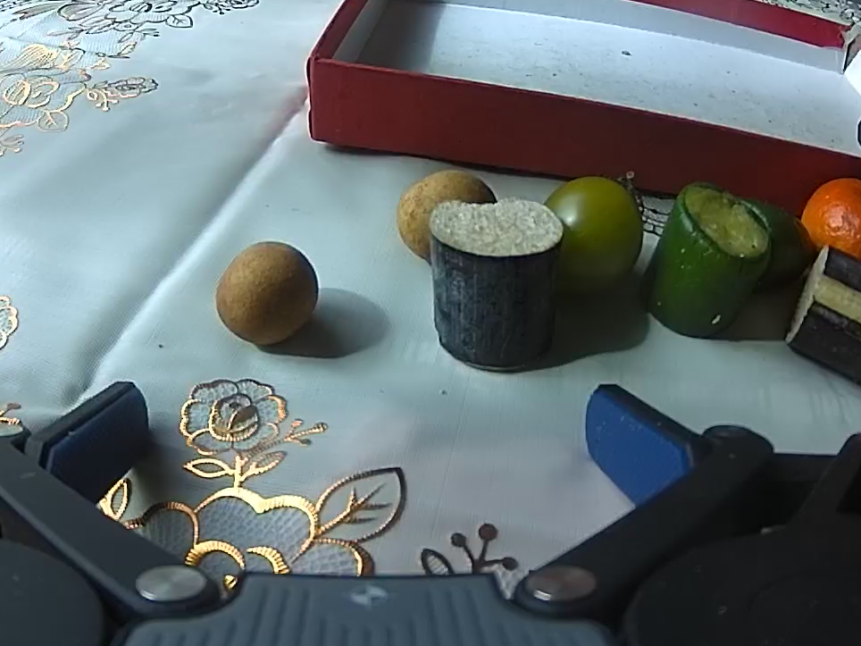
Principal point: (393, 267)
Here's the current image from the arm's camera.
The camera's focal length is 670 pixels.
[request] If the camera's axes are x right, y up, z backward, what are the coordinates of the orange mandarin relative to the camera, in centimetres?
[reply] (16.4, 0.4, -18.0)
